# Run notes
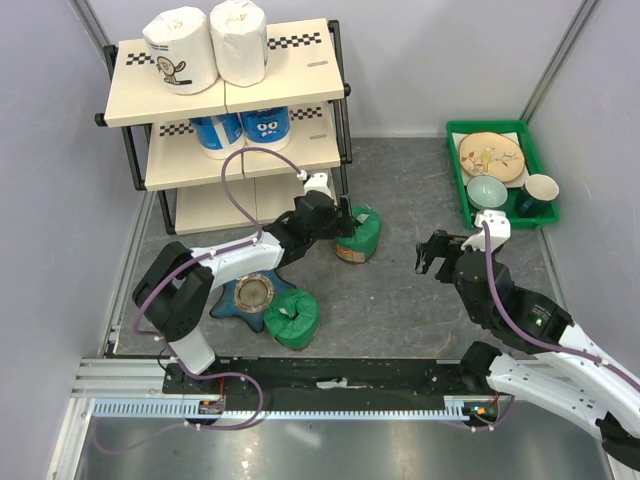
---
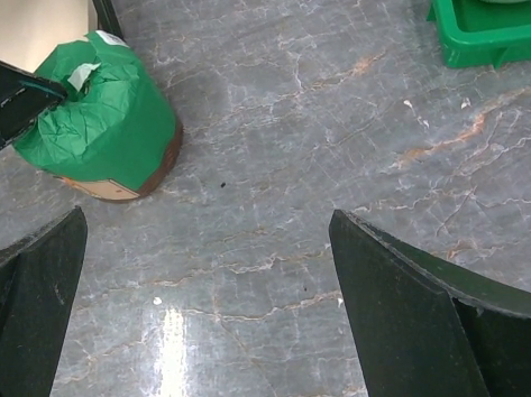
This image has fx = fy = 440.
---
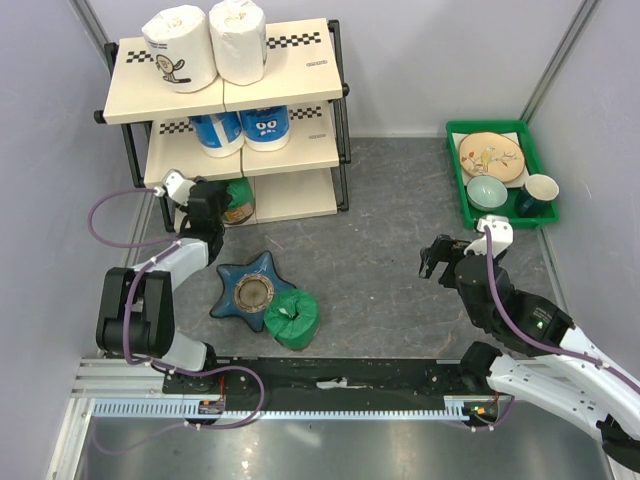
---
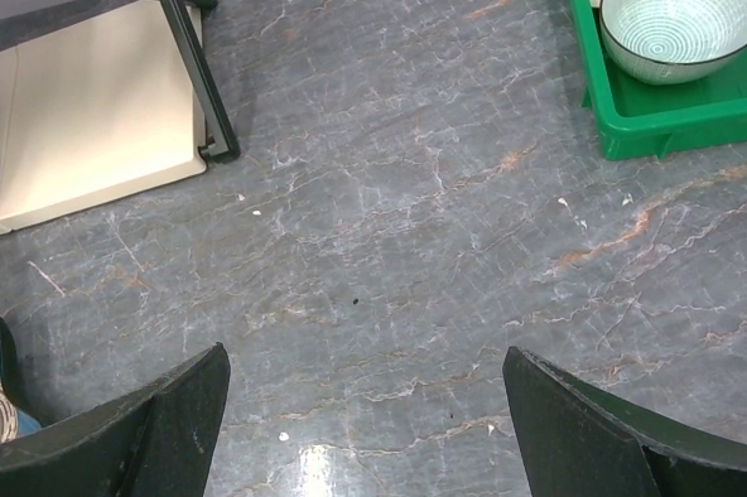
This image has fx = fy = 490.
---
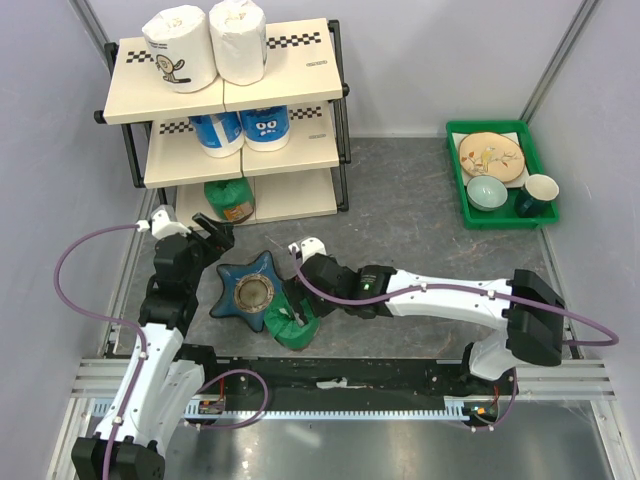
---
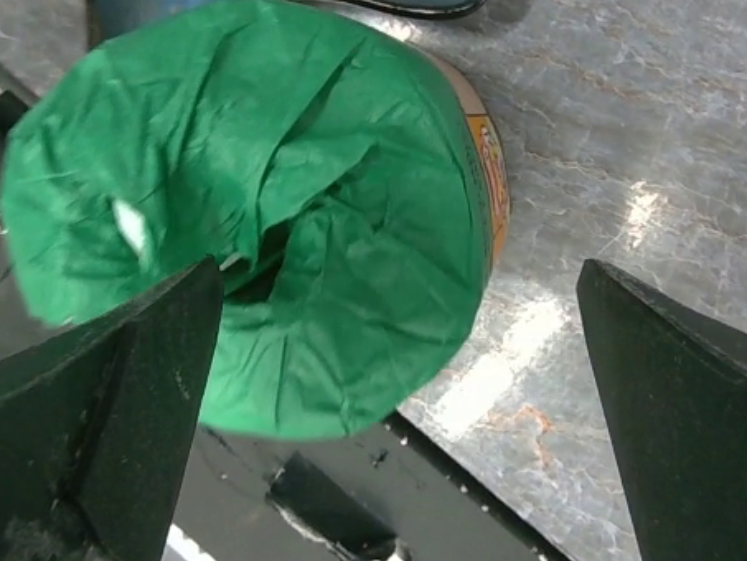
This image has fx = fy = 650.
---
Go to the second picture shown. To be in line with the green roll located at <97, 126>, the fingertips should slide 83 mm left.
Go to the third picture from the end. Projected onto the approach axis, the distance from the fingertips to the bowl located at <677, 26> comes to 321 mm.
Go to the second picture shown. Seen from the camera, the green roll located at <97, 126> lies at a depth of 327 mm.
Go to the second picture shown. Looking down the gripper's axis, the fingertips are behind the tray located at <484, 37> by 208 mm.
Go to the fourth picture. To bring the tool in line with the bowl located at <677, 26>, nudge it right.
